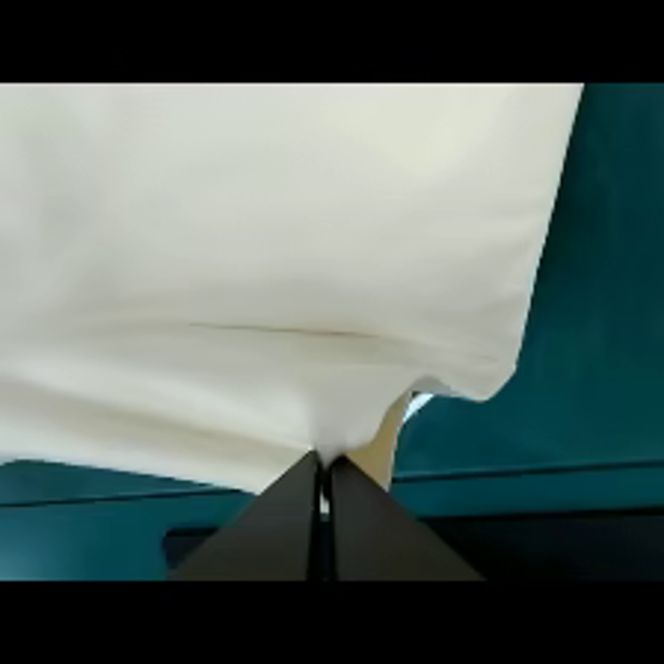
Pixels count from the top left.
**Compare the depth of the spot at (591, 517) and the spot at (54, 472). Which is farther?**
spot at (54, 472)

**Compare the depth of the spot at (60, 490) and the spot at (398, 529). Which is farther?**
spot at (60, 490)

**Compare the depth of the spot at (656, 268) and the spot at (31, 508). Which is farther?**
spot at (31, 508)

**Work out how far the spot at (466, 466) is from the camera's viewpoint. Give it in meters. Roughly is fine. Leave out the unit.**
0.31

